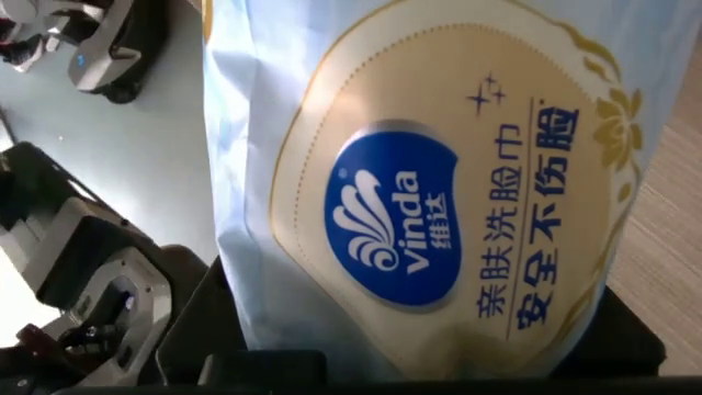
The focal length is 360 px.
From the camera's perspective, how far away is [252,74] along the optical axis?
0.06 meters

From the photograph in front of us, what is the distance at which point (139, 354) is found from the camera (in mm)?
387

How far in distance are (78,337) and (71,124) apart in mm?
1544

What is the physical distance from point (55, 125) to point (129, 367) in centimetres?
173.6

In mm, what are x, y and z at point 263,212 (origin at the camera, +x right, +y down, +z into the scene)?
(-16, 3, 68)

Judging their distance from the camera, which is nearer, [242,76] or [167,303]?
[242,76]

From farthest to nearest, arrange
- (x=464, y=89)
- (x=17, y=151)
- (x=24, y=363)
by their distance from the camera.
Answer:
1. (x=17, y=151)
2. (x=24, y=363)
3. (x=464, y=89)

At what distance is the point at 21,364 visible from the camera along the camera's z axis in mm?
356

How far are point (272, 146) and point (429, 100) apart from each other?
0.095 ft

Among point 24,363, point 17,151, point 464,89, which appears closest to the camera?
point 464,89

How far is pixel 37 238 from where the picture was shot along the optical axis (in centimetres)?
48.2

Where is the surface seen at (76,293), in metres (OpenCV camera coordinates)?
(-0.354, 0.125, 0.458)

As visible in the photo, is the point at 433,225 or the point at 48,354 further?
the point at 48,354

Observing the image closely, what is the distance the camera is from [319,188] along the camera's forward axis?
0.06 m

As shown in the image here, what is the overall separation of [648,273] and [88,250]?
604 millimetres

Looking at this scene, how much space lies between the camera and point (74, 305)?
0.45 metres

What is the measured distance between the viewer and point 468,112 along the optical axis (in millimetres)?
60

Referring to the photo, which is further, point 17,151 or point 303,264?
point 17,151

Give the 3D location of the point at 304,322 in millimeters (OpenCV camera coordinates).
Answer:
(-9, 25, 70)

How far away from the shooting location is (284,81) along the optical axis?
63mm

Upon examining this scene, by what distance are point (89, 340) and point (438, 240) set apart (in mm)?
498

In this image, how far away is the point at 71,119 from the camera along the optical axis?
5.126 ft

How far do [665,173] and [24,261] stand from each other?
0.73m
